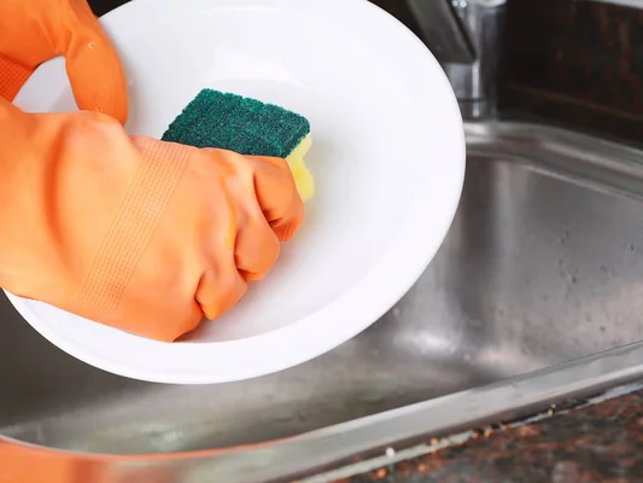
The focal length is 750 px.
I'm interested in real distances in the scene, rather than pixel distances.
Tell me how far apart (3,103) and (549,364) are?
22.6 inches

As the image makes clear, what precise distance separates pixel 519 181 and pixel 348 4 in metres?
0.28

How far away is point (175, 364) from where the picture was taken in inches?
19.5

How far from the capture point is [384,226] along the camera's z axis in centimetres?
55

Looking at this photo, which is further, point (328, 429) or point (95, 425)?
point (95, 425)

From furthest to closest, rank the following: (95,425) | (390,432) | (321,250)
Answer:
(95,425) → (321,250) → (390,432)

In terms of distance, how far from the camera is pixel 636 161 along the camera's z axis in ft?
2.35

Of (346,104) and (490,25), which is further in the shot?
(490,25)

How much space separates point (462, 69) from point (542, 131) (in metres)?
0.11

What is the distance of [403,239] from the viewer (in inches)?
19.9

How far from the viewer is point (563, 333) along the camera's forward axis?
2.52 ft

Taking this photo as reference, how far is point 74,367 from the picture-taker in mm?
765

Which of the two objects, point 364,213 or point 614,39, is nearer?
point 364,213

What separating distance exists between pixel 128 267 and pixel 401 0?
0.56 m

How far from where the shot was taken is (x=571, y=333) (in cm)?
76

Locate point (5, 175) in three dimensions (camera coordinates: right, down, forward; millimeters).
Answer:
(-180, -37, 425)

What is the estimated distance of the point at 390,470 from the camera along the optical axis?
1.35ft

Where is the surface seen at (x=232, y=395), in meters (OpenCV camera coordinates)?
(-0.10, 0.17, 0.82)

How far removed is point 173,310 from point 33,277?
84 millimetres

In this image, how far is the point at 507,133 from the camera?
31.5 inches

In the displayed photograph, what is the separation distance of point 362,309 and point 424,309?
1.20ft

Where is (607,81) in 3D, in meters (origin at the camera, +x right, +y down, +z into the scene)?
(0.31, -0.17, 0.81)

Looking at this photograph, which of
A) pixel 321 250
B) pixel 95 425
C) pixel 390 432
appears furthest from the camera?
pixel 95 425
